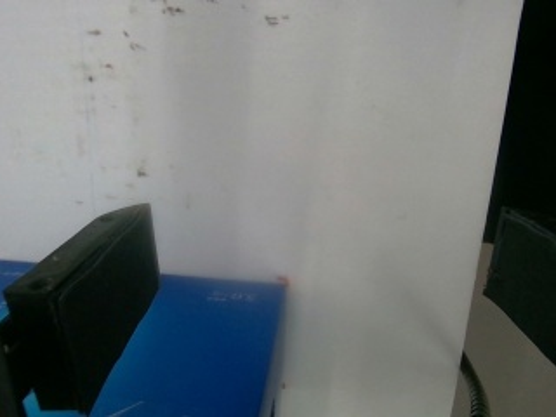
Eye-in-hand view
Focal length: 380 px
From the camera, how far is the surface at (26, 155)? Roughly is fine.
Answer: roughly 29 centimetres
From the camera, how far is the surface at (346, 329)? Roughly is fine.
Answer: roughly 29 centimetres
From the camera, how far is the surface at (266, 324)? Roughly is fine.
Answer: roughly 24 centimetres
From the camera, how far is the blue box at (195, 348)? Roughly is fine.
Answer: roughly 21 centimetres
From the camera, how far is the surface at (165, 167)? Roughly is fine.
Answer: roughly 28 centimetres
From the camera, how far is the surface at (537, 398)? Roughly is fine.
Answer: roughly 99 centimetres
